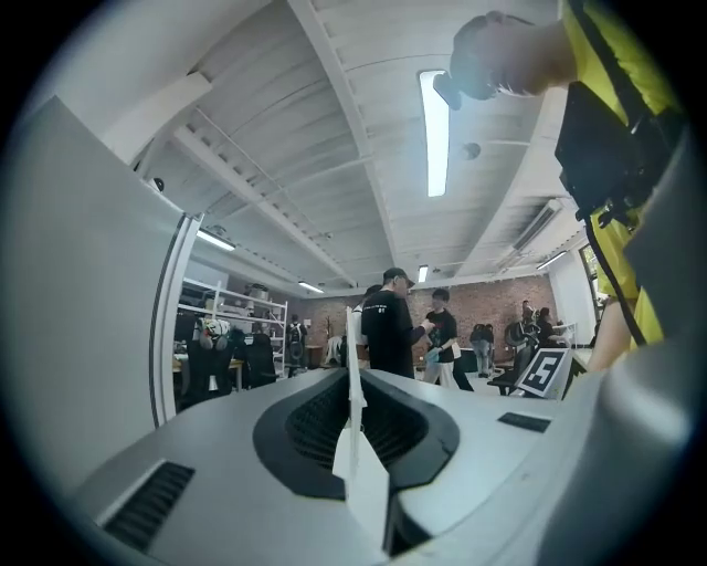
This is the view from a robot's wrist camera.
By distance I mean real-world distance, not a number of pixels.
1. How far apart, point to point, are the point at (426, 146) and the point at (484, 262)?
approx. 444 cm
2. Please tell me the depth of the point at (426, 146) as seen from the camera.
approx. 107 cm
3. Compared with the point at (331, 280), is the point at (370, 224) closer to the camera? Write 1 for yes and 0 for no.
1
4. From the viewpoint of this shot, is the point at (204, 216) under 500 cm away? Write 1 for yes and 0 for no.
1
5. Is the gap between the camera and the point at (484, 262) smaller than 910 cm? Write 1 for yes and 0 for no.
1
6. Distance of the point at (239, 229) relative to the point at (204, 216)?
approx. 67 cm
